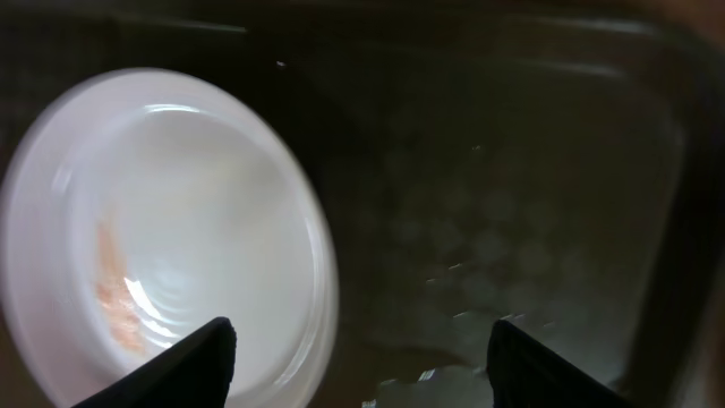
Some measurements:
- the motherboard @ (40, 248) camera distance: Not in frame.
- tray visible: Yes.
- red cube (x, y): Red cube not found.
